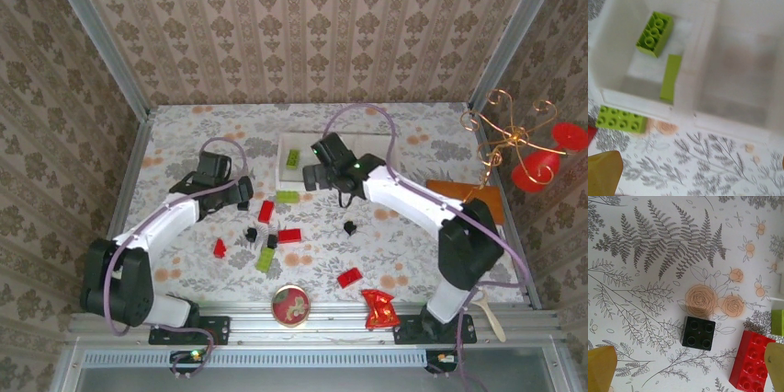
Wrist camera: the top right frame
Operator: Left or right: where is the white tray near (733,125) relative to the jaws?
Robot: right
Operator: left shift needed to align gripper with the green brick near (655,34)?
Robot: Yes
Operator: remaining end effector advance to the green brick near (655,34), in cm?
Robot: 19.4
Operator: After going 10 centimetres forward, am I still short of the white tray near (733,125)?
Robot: No
